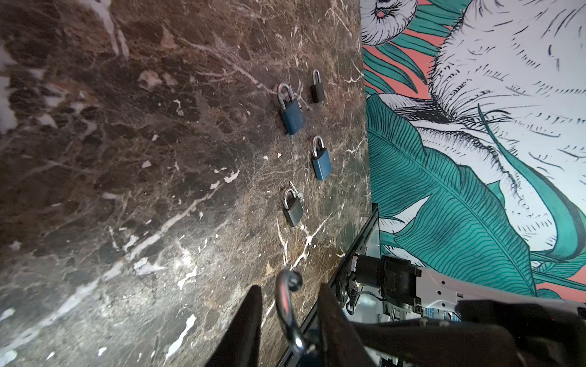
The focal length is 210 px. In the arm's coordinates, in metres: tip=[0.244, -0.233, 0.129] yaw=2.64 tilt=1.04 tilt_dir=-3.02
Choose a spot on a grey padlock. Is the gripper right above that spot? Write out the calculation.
Grey padlock: pixel (293, 211)
Going straight down, the gripper lands at: (285, 296)
Gap right in the image ≈ 0.166 m
Gap up in the image ≈ 0.017 m
Image right, in the arm's axes = (cos(yaw), sin(yaw)) = (cos(2.64), sin(2.64)) = (-0.877, 0.481)
Image up, in the arm's axes = (-sin(yaw), cos(yaw)) = (-0.481, -0.877)
Move = gap right · image right + gap up · image up = 0.166 · (-0.877, 0.481) + 0.017 · (-0.481, -0.877) = (-0.154, 0.065) m
New position = tip + move = (0.244, -0.233) + (-0.154, 0.065) = (0.090, -0.168) m
Length of the move = √((-0.154)² + 0.065²) = 0.167 m
Lined up (within 0.02 m)? 0.167 ≥ 0.02, so no
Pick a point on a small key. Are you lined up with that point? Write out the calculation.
Small key: pixel (292, 186)
Going straight down, the gripper lands at: (285, 296)
Gap right in the image ≈ 0.175 m
Gap up in the image ≈ 0.051 m
Image right, in the arm's axes = (cos(yaw), sin(yaw)) = (cos(2.64), sin(2.64)) = (-0.877, 0.481)
Image up, in the arm's axes = (-sin(yaw), cos(yaw)) = (-0.481, -0.877)
Move = gap right · image right + gap up · image up = 0.175 · (-0.877, 0.481) + 0.051 · (-0.481, -0.877) = (-0.178, 0.039) m
New position = tip + move = (0.244, -0.233) + (-0.178, 0.039) = (0.066, -0.194) m
Length of the move = √((-0.178)² + 0.039²) = 0.182 m
Lined up (within 0.02 m)? 0.182 ≥ 0.02, so no
